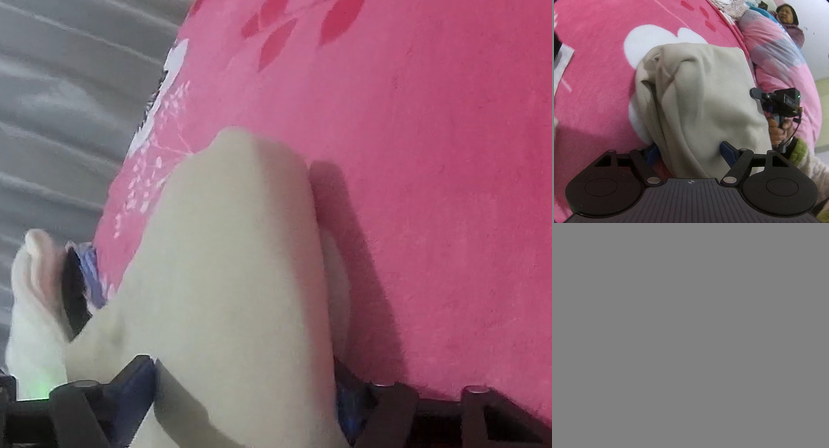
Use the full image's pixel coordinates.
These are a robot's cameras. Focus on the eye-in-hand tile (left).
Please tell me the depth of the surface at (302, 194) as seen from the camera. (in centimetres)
~15.2 centimetres
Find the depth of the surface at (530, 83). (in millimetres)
~124 millimetres
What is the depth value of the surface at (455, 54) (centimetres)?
~15.9 centimetres
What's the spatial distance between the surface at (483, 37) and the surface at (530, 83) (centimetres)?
~3.5 centimetres
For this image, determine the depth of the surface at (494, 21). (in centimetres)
~14.4 centimetres
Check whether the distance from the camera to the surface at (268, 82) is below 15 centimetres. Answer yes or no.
No
